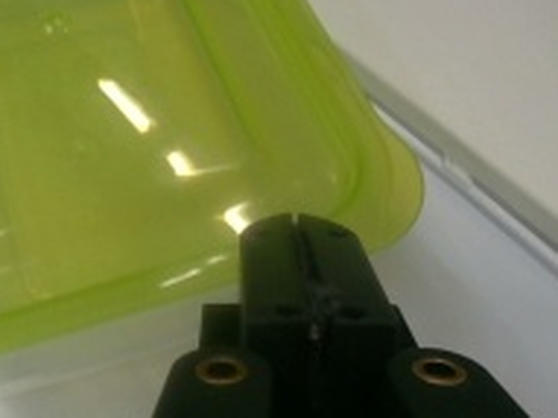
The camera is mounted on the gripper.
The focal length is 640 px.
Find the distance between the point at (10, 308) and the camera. 15 centimeters
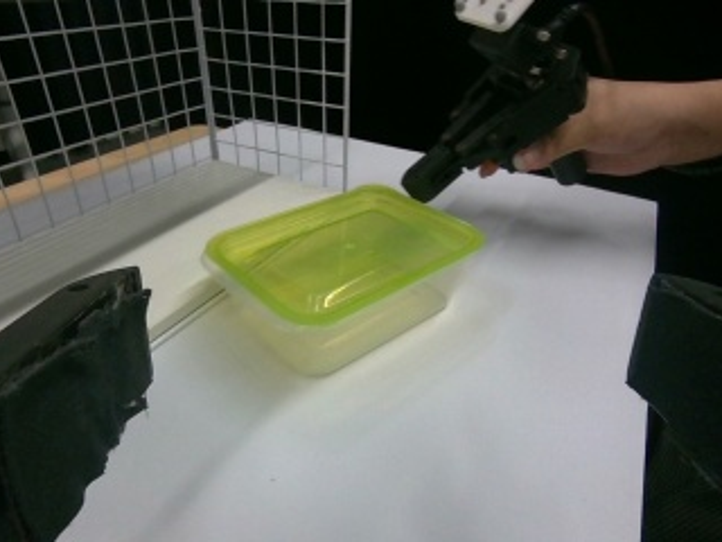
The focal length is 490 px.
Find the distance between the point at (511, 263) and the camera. 38 centimeters
